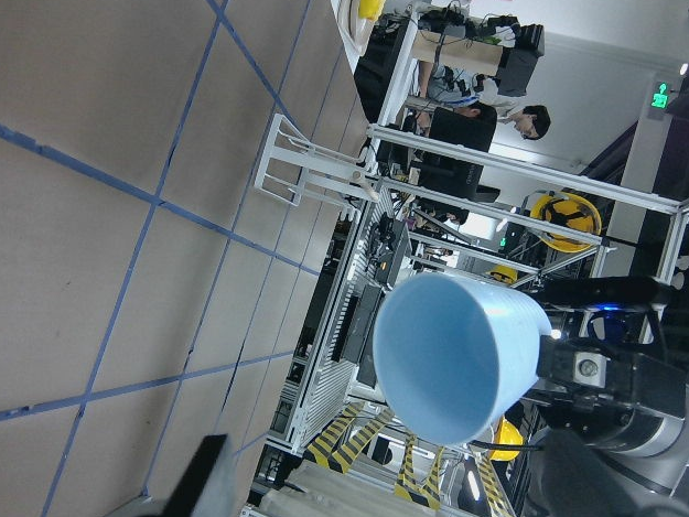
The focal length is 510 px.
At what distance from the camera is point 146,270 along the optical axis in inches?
24.75

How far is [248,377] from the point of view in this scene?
1.169 m

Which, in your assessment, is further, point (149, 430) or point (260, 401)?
point (260, 401)

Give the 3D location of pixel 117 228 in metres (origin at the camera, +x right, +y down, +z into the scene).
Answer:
(-0.245, -0.032, 0.550)

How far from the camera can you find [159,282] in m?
0.666

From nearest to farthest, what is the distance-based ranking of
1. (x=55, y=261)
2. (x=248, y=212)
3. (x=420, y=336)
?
(x=420, y=336)
(x=55, y=261)
(x=248, y=212)

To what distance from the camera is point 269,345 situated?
49.15 inches

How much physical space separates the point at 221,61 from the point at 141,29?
162mm

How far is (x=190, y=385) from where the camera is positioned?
2.839ft

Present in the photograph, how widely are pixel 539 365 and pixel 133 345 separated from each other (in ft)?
1.751

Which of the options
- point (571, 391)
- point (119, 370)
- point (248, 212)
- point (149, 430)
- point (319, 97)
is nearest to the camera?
point (571, 391)

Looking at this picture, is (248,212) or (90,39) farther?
(248,212)

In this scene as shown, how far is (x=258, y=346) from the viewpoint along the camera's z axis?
46.14 inches

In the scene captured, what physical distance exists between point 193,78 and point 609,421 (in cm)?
54.2

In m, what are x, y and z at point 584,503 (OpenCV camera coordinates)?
(0.057, 0.059, 0.121)

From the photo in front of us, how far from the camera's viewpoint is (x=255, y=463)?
146.0 cm

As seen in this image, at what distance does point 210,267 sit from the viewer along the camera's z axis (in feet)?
2.622

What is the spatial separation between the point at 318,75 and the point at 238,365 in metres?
0.611

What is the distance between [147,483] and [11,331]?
18.93 inches

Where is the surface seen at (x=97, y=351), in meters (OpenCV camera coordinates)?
(-0.282, 0.106, 0.584)

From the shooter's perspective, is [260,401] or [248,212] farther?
[260,401]

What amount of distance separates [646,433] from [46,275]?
0.491 m

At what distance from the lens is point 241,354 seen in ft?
3.529
